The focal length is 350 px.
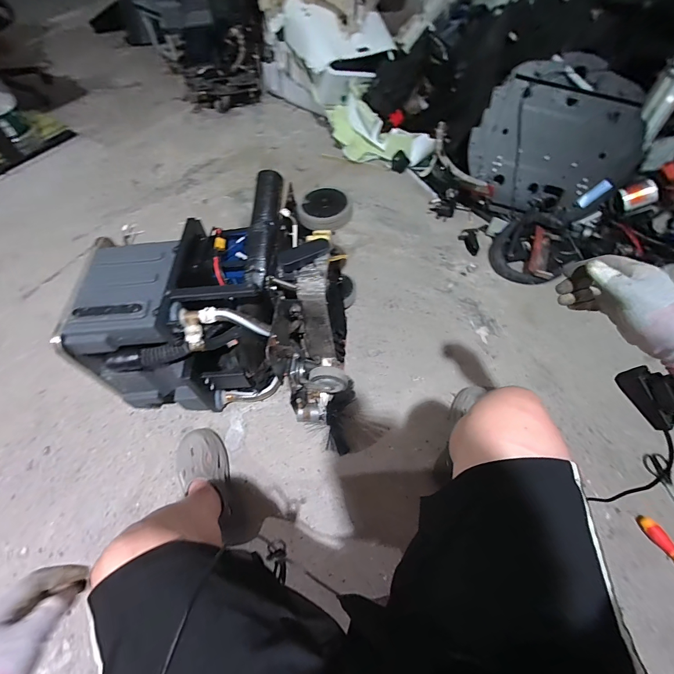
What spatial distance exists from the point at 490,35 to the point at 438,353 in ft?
3.55

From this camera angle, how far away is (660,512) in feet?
2.71

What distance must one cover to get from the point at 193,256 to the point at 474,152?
1006 mm

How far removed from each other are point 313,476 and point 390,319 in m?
0.55

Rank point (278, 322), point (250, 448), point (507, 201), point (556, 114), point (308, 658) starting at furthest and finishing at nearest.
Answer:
point (507, 201) → point (556, 114) → point (250, 448) → point (278, 322) → point (308, 658)

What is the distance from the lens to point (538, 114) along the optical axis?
43.04 inches

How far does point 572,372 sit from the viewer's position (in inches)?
39.16

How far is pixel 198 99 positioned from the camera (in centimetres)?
186.3

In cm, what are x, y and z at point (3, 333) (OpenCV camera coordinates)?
(-116.4, -1.1, 120.8)

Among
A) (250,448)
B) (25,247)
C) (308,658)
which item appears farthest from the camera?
(25,247)

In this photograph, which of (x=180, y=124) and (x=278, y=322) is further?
(x=180, y=124)

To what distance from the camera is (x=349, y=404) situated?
1.01 m

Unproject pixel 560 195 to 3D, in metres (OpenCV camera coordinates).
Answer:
(0.751, -0.474, 1.159)

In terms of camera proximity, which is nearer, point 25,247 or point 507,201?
point 507,201

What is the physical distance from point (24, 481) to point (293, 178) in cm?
143.6

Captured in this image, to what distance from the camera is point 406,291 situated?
1.22 metres

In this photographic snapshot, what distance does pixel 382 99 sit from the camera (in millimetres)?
1425

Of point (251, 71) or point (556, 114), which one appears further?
point (251, 71)

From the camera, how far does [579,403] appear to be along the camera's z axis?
3.190 feet

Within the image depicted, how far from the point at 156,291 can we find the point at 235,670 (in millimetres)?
674

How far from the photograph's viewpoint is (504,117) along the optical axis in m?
1.13

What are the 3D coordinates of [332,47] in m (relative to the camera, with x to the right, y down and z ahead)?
(-0.021, -1.255, 1.501)

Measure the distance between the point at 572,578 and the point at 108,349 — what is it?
0.88 metres
